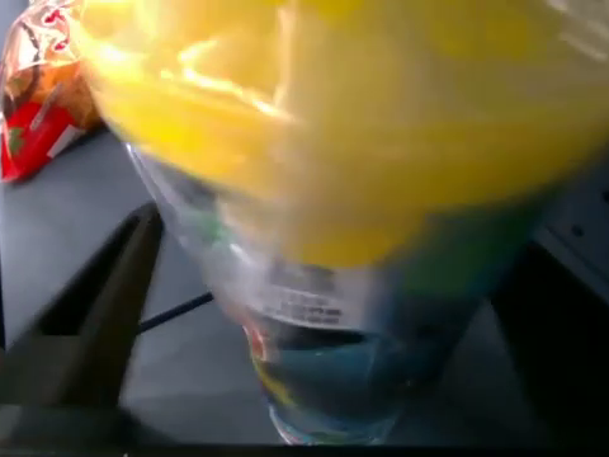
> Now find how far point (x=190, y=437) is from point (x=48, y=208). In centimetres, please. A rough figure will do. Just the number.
20
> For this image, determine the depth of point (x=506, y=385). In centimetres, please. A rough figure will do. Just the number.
22
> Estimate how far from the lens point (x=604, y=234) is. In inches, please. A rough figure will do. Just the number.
8
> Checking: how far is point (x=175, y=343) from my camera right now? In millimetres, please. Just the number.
237
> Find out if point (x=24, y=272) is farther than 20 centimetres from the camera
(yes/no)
yes
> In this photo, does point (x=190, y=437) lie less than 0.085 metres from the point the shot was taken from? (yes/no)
no
